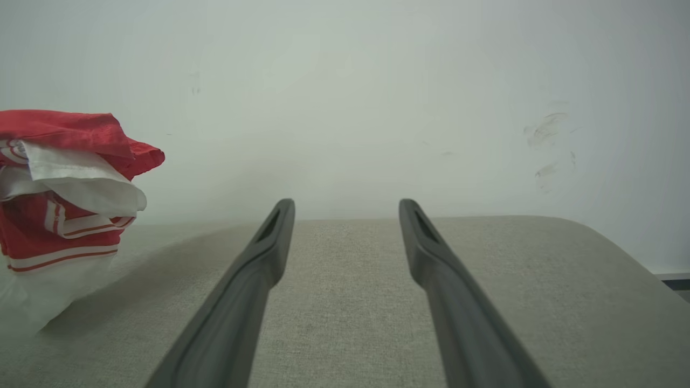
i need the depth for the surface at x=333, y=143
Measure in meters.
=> about 0.586 metres
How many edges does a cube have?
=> 12 edges
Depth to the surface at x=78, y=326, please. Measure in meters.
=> about 0.299 metres
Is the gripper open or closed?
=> The gripper is open.
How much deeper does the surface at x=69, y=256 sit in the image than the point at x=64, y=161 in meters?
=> about 0.048 metres
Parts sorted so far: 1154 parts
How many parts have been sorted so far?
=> 1154 parts
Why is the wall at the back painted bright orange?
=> It isn't orange; it's pale.
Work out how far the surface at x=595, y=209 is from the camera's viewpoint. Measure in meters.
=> about 0.581 metres
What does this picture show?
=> Two dark gripper fingers reach over a plain grey surface in front of a pale, smudged wall, with a crumpled red and white item at the left.
